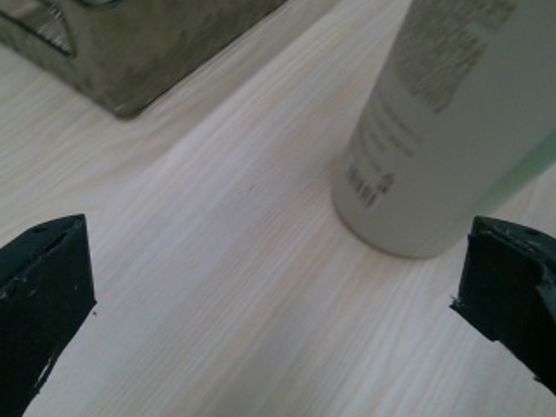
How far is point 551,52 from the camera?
0.111m

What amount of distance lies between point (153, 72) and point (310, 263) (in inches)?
5.89

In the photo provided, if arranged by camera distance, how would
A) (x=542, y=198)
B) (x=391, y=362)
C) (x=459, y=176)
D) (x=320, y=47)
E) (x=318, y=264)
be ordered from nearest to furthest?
1. (x=459, y=176)
2. (x=391, y=362)
3. (x=318, y=264)
4. (x=542, y=198)
5. (x=320, y=47)

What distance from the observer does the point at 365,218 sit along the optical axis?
7.88 inches

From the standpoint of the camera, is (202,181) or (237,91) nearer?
(202,181)

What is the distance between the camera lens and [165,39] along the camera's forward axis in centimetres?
22.0

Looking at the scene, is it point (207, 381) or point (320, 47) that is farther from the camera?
point (320, 47)

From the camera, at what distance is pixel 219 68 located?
0.277 m

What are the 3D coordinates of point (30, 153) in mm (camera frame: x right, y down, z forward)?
(-149, -33, 213)

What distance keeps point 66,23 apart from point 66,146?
70 mm

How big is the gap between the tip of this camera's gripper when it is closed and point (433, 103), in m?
0.077

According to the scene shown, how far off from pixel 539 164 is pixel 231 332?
14.3 cm

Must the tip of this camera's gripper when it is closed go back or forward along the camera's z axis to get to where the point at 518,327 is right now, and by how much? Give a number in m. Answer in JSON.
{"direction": "back", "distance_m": 0.035}

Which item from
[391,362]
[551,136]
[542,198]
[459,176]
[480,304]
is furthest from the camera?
[542,198]

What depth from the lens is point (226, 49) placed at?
28.8 cm

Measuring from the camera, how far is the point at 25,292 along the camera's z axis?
0.204 feet

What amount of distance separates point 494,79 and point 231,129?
0.158m

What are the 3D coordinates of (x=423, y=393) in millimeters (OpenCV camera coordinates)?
(65, 84, 177)

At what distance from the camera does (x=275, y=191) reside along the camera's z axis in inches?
8.85

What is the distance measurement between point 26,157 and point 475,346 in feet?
0.871

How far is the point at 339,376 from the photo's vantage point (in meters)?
0.175

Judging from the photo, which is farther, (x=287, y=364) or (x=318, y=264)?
(x=318, y=264)

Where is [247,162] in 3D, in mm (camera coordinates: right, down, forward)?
(-19, -29, 233)

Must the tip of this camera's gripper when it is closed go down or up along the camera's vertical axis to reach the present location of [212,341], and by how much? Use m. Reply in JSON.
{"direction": "down", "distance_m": 0.055}

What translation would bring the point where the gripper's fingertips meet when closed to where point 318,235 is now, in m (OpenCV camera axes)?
(0.024, 0.007, 0.099)

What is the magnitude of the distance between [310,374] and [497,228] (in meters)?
0.119

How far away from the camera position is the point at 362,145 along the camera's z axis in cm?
18.4
